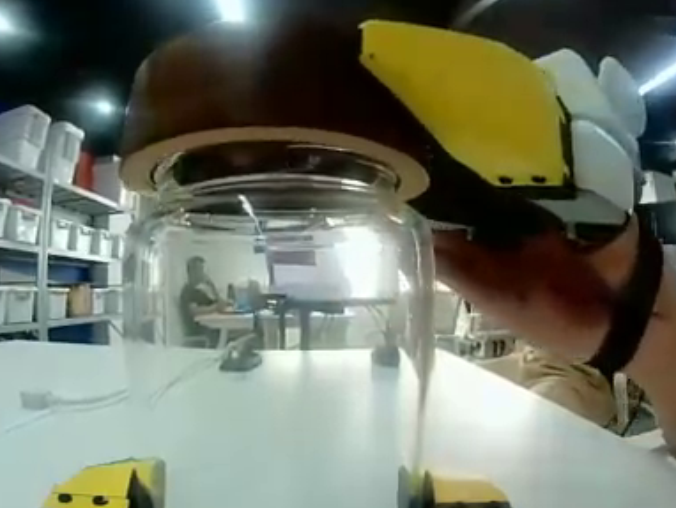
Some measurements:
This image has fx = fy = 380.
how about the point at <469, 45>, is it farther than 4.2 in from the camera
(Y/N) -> N
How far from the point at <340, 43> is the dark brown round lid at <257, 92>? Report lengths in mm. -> Straight line: 23 mm.
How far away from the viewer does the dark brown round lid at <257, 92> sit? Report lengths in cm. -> 6.9 cm.
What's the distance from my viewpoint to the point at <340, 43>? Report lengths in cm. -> 7.4 cm, roughly.
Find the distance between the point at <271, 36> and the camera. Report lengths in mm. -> The depth is 71 mm.
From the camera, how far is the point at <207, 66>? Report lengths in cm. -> Close to 6.9 cm.
